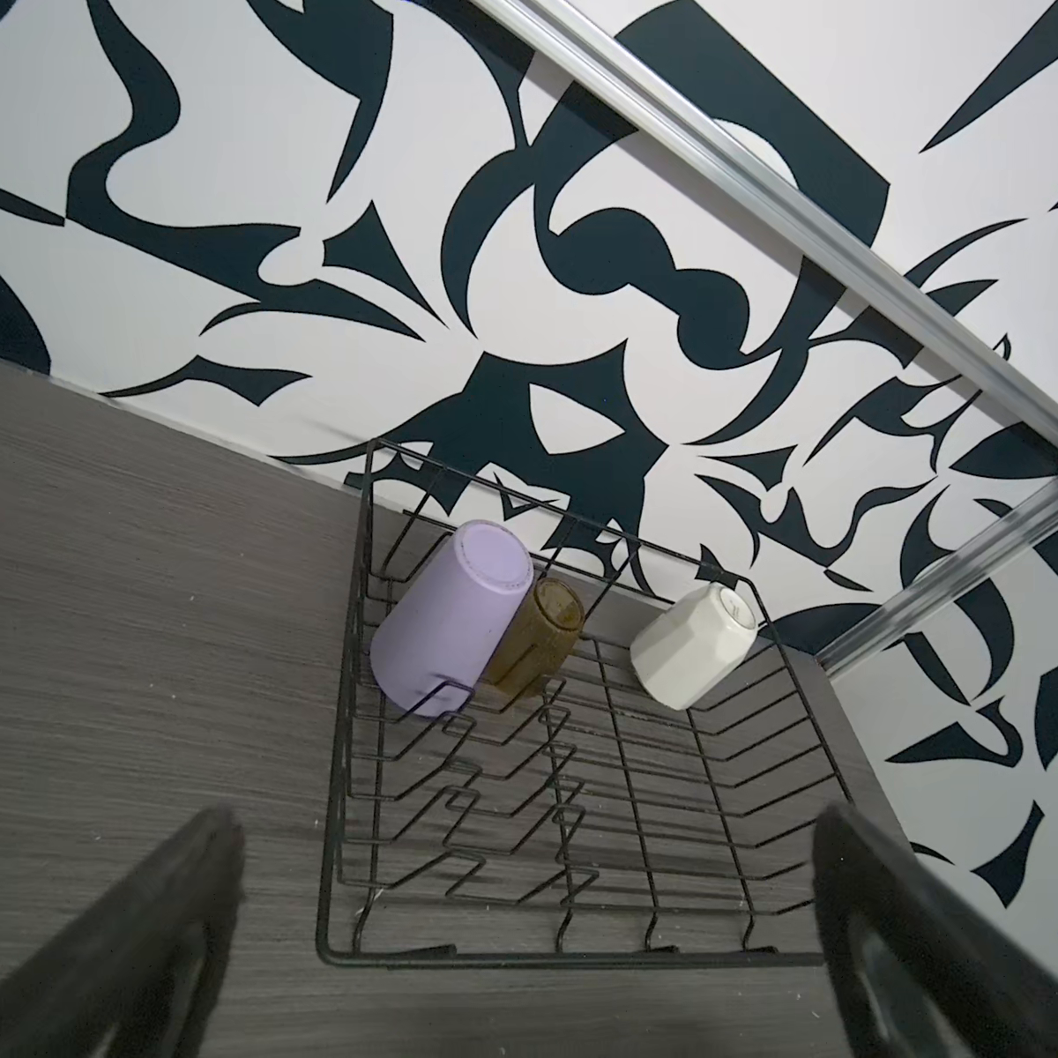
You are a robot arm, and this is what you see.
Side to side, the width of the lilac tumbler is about 72 mm.
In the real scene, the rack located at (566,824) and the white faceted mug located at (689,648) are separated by 191 mm, point to point.
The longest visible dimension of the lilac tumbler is 148 mm.
